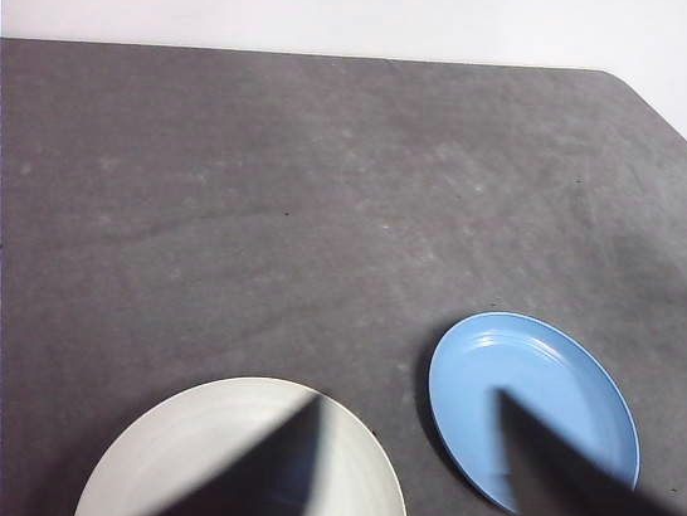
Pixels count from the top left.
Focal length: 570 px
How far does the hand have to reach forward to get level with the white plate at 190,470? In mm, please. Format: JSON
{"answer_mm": 210}
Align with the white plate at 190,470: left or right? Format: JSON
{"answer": "left"}
